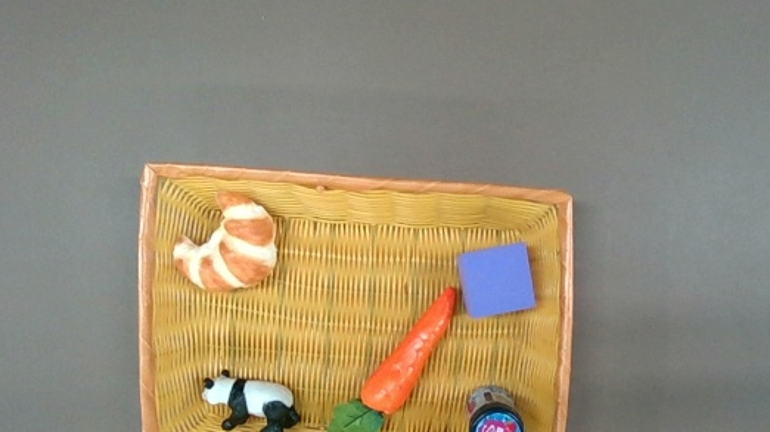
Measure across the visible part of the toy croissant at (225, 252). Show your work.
True size ≈ 9.6 cm
Edges: (198, 285), (264, 209)
Size in the image = sqrt((264 - 198)^2 + (285 - 209)^2) = 101 px
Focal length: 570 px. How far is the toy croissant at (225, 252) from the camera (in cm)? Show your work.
Depth = focal length * true size / size in the image = 570 * 9.6 / 101 = 54.2 cm
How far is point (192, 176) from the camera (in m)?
0.520
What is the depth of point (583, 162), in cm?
58.0
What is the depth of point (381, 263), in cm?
58.0
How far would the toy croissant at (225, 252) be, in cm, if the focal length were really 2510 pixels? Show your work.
Depth = focal length * true size / size in the image = 2510 * 9.6 / 101 = 238.6 cm
